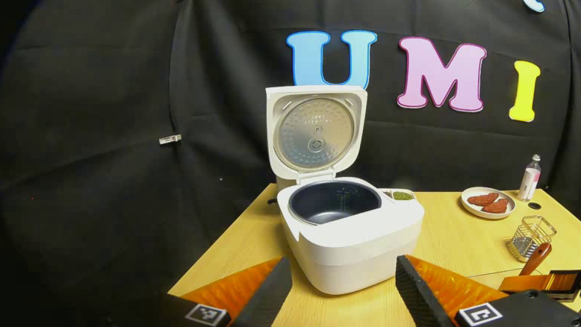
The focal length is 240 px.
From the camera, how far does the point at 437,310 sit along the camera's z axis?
7.1cm

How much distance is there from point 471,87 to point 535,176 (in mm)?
460

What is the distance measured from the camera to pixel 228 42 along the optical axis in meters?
0.784

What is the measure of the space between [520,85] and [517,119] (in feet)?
0.562

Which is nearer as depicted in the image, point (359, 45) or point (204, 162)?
point (359, 45)

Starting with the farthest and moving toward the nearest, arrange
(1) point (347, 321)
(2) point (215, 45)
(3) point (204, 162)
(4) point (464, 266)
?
(3) point (204, 162)
(2) point (215, 45)
(4) point (464, 266)
(1) point (347, 321)

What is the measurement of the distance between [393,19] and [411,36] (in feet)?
0.314

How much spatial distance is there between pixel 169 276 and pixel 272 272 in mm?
1037

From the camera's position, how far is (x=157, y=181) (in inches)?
33.69

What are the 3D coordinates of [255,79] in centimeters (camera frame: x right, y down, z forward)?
(-14.0, -34.1, 81.8)

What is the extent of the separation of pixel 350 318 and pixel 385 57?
85.1 centimetres

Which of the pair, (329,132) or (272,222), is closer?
(329,132)

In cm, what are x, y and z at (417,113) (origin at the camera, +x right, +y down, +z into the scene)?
(44.2, -19.8, 73.4)

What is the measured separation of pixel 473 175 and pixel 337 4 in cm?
92.8

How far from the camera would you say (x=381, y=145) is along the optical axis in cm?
80.8

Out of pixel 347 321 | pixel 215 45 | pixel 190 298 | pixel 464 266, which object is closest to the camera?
pixel 190 298

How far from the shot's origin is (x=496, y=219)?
1.686 feet

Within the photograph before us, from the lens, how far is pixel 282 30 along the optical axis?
2.411 feet

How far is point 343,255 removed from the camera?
0.338m

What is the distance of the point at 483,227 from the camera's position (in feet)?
1.648

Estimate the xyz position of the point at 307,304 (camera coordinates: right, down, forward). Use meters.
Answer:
(0.016, 0.312, 0.389)

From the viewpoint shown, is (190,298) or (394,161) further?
(394,161)

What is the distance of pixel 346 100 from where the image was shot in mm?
512
